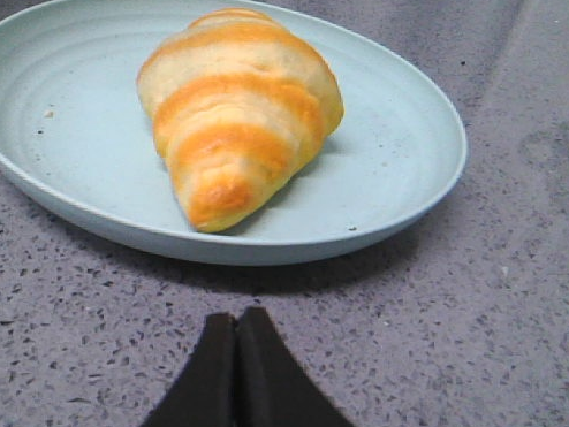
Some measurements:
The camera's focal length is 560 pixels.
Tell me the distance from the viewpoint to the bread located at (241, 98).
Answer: approx. 0.207 metres
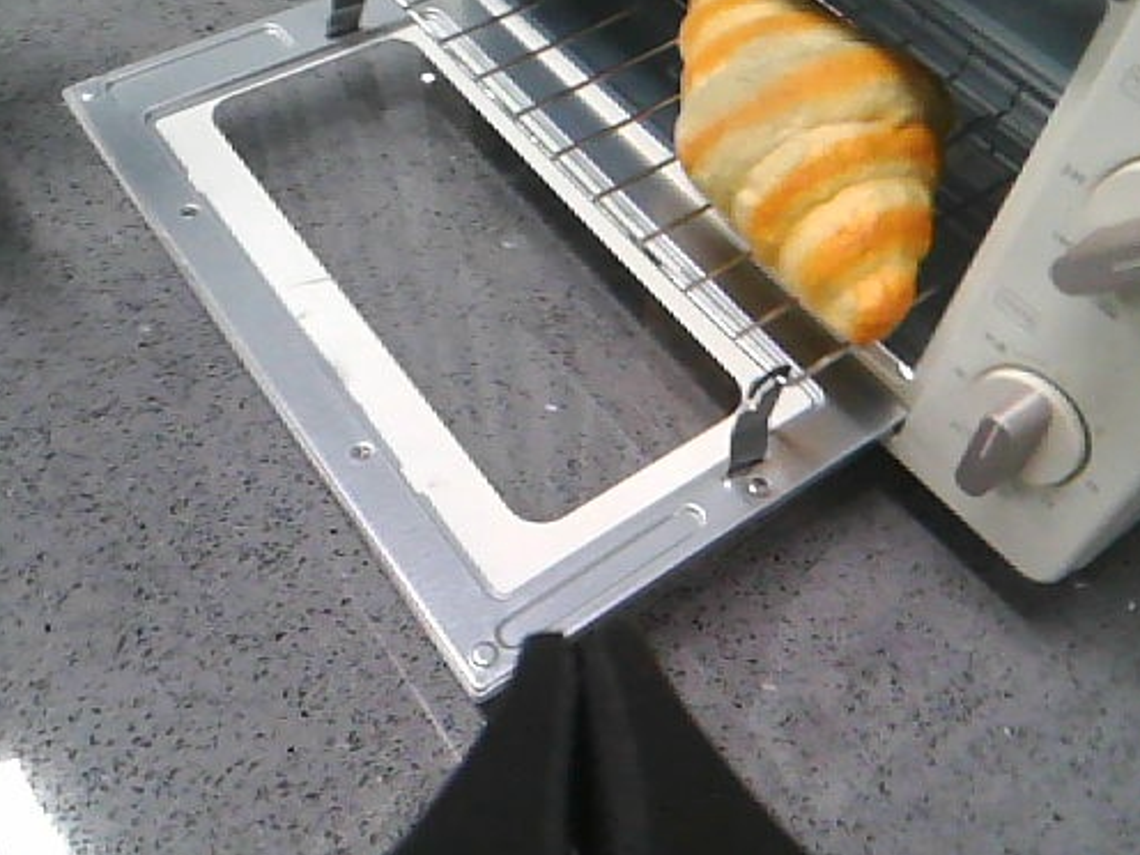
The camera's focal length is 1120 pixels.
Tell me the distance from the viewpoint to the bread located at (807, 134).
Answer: approx. 0.322 metres
